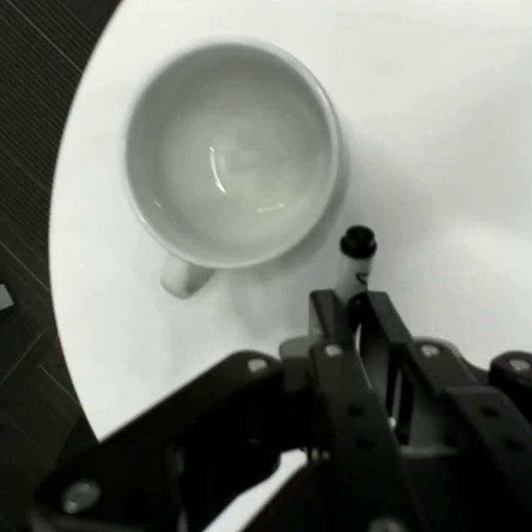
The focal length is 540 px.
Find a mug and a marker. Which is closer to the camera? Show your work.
Mug: at (234, 156), depth ~ 34.9 cm
Marker: at (357, 270), depth ~ 15.9 cm
Depths: 15.9 < 34.9
Closer to the camera: marker
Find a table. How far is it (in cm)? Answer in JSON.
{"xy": [512, 207], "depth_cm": 32.9}
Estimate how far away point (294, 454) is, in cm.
39.2
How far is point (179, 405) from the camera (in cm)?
10.6
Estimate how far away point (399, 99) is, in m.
0.335
